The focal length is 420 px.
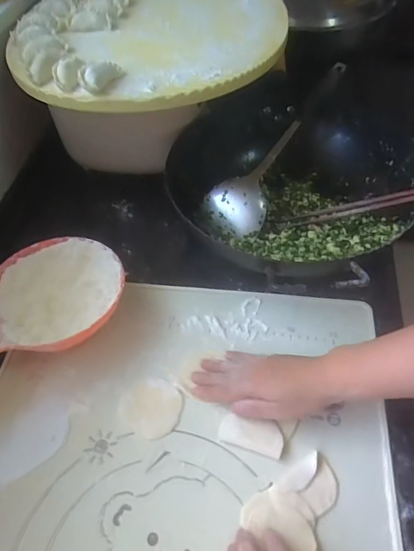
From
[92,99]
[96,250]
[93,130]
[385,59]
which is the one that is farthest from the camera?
[385,59]

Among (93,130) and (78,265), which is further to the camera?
(93,130)

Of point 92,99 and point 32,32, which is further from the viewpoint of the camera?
point 32,32

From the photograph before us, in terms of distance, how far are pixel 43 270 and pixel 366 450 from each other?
16.84 inches

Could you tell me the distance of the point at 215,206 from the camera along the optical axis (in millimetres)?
577

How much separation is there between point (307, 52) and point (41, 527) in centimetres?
86.2

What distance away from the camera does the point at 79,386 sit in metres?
0.482

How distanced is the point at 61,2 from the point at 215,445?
2.107ft

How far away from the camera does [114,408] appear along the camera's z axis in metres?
0.466

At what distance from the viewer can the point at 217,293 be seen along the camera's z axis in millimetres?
549

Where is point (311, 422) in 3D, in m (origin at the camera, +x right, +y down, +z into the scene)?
(0.108, 0.152, 0.444)

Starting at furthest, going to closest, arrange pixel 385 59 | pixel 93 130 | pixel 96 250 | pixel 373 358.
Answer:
pixel 385 59 → pixel 93 130 → pixel 96 250 → pixel 373 358

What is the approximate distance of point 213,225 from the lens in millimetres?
574

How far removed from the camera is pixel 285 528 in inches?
15.24

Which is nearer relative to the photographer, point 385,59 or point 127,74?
point 127,74

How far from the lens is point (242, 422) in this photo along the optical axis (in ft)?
1.456

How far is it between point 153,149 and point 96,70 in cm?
18.9

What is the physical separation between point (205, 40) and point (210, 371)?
0.427 metres

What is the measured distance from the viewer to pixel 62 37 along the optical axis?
22.49 inches

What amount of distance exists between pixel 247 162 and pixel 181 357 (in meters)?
0.334

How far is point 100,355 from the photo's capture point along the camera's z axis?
0.501 m

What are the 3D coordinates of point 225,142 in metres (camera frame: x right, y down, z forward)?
(0.029, -0.206, 0.639)

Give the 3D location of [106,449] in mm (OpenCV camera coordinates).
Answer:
(-106, 182, 444)
